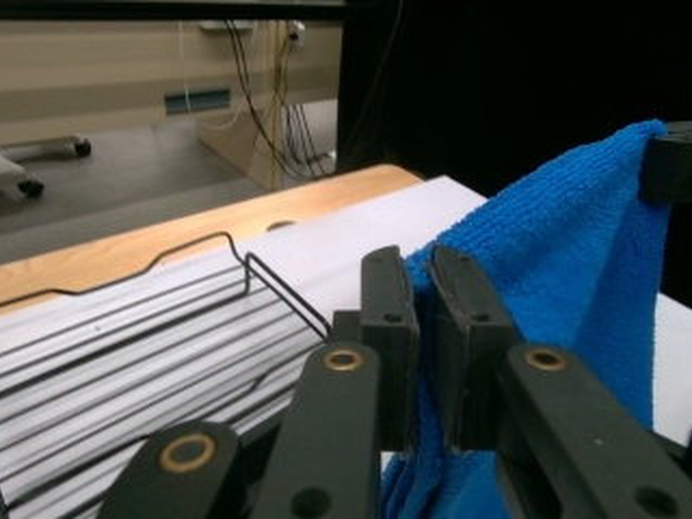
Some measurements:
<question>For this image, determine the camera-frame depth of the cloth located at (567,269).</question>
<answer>About 144 millimetres from the camera.</answer>
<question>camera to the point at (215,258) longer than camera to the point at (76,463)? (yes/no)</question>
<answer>yes</answer>
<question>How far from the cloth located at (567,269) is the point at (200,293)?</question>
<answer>My estimate is 328 millimetres.</answer>
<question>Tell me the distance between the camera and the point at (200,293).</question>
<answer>Its depth is about 408 millimetres.</answer>
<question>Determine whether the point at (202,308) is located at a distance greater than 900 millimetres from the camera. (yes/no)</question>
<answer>no</answer>
